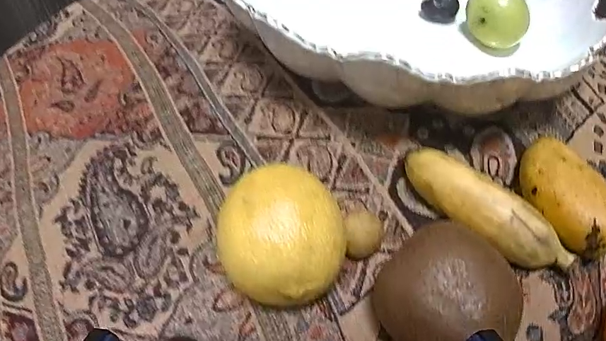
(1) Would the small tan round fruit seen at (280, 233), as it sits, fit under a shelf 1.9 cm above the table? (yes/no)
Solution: no
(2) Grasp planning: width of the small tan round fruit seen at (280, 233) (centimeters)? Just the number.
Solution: 5.1
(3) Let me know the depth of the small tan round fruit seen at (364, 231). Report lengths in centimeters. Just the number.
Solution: 19.8
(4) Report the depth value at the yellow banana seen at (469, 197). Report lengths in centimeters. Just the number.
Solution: 19.8
